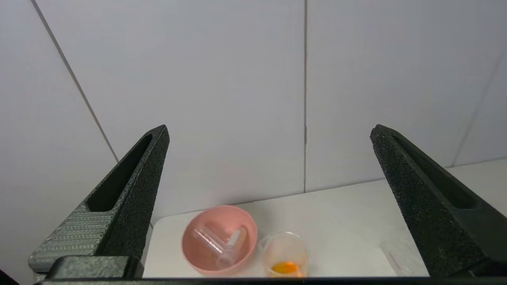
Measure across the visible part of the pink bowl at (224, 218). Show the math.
True size ≈ 14.7 cm
Edge pixels: (182, 240), (256, 240)
Size in pixels = 256 − 182 = 74 px
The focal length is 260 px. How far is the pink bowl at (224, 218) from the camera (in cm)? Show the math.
Distance from the camera = focal length × true size ÷ size in pixels = 260 × 14.7 ÷ 74 = 51.6 cm
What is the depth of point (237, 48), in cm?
43.5
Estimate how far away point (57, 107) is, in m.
0.44
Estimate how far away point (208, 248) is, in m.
0.54
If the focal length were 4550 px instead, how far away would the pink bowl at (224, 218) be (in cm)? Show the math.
Distance from the camera = focal length × true size ÷ size in pixels = 4550 × 14.7 ÷ 74 = 903.9 cm
